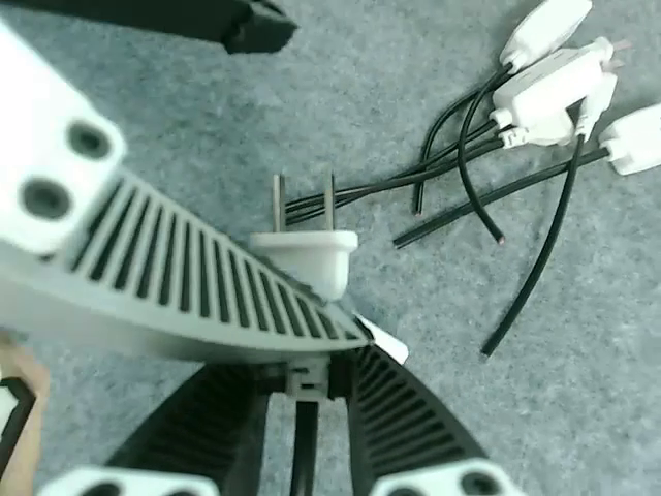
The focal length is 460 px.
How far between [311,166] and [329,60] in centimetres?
6.8

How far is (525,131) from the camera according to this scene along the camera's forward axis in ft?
0.813

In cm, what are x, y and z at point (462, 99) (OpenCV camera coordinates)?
(6.7, -8.3, 26.0)

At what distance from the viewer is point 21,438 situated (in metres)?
0.200

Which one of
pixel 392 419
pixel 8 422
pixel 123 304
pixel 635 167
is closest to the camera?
pixel 123 304

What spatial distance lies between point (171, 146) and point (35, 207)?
201 millimetres

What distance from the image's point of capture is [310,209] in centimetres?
23.7

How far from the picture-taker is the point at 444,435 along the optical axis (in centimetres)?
8.7

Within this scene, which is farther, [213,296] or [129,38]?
[129,38]

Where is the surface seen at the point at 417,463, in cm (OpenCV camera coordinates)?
(1.3, 3.8, 8.2)

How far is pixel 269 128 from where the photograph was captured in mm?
250

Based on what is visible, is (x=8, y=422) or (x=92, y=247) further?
(x=8, y=422)

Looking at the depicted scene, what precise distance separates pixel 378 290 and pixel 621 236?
13.4 centimetres

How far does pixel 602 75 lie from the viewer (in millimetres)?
241

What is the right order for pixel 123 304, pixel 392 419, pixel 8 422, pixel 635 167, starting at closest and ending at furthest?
pixel 123 304, pixel 392 419, pixel 8 422, pixel 635 167

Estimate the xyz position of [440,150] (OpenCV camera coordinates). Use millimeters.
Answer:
(54, -54, 254)

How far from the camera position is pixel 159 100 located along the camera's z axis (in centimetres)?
25.0

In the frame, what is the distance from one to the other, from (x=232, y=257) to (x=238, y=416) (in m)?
0.033

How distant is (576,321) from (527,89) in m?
0.119

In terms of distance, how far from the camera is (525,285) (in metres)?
0.233

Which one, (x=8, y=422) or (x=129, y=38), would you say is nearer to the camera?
(x=8, y=422)

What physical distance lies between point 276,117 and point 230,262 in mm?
182

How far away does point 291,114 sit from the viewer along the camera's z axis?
254mm
